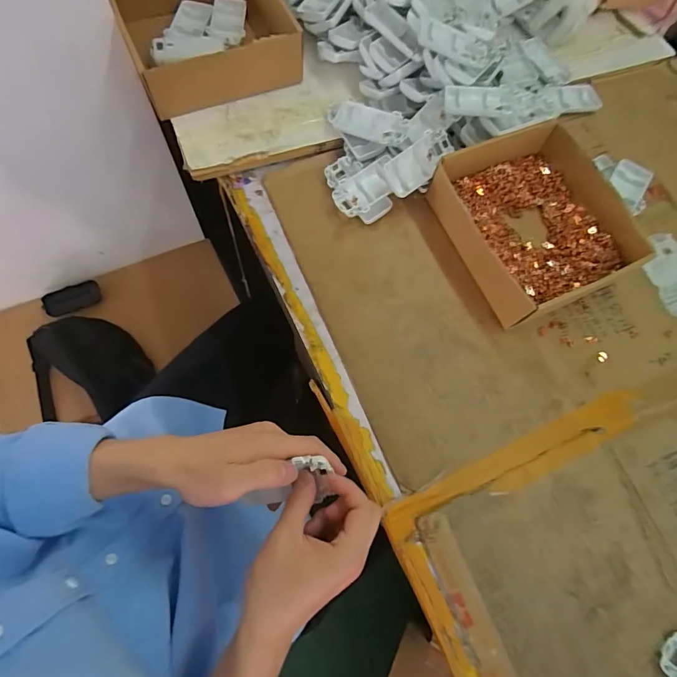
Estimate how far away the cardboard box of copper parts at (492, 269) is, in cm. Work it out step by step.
Endpoints: (486, 141), (580, 297)
True size ≈ 22.5 cm
Apparent size = sqrt((580 - 486)^2 + (297 - 141)^2) = 182 px
Focal length ≈ 410 px
Depth = focal length * true size / apparent size = 410 * 22.5 / 182 = 50.7 cm
